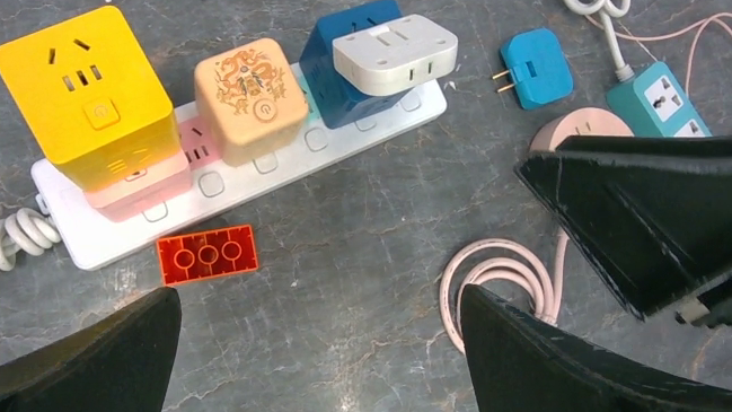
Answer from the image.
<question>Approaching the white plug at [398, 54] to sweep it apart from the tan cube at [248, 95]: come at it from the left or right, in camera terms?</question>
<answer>left</answer>
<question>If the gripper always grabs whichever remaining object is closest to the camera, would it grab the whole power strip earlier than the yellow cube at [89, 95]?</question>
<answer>no</answer>
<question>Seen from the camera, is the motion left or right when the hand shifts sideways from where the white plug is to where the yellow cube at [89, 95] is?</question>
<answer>left</answer>
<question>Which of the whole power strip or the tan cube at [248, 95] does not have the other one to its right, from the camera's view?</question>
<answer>the tan cube</answer>
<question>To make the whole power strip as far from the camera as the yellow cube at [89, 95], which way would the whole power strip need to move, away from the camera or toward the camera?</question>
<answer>toward the camera</answer>
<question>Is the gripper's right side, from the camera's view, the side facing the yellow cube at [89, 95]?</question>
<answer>no</answer>
